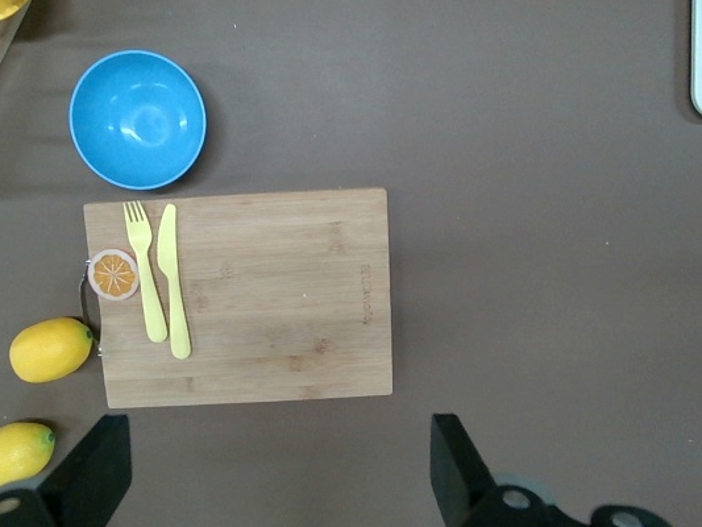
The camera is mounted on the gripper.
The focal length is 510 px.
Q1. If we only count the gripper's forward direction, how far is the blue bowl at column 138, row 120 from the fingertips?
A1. The forward distance from the fingertips along the approach axis to the blue bowl at column 138, row 120 is 385 millimeters.

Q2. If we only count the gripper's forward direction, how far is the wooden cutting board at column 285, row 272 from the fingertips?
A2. The forward distance from the fingertips along the approach axis to the wooden cutting board at column 285, row 272 is 400 millimeters.

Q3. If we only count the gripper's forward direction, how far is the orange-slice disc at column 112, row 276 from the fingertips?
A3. The forward distance from the fingertips along the approach axis to the orange-slice disc at column 112, row 276 is 392 millimeters.

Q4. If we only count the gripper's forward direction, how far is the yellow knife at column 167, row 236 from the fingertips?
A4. The forward distance from the fingertips along the approach axis to the yellow knife at column 167, row 236 is 392 millimeters.

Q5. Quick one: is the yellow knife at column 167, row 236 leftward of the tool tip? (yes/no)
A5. yes

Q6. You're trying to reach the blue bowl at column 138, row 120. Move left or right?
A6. With the gripper as reference, the blue bowl at column 138, row 120 sits to the left.

